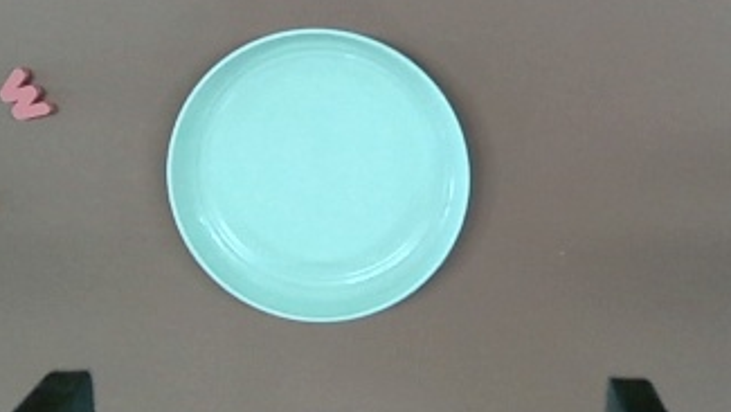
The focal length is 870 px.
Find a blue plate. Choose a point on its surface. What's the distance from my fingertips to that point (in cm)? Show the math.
Where the fingertips would meet: at (357, 397), depth: about 16.4 cm
Blue plate: at (316, 172), depth: about 59.0 cm
Forward = object depth - fingertip depth = 59.0 - 16.4 = 42.6 cm
Right of the fingertips: about -5.6 cm
Down from the fingertips: about 0.3 cm
Distance = sqrt(forward^2 + right^2 + down^2) = sqrt(42.6^2 + (-5.6)^2 + 0.3^2) = 43.0 cm
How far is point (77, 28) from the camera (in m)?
0.581
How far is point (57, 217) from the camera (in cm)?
60.3
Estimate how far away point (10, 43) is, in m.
0.584
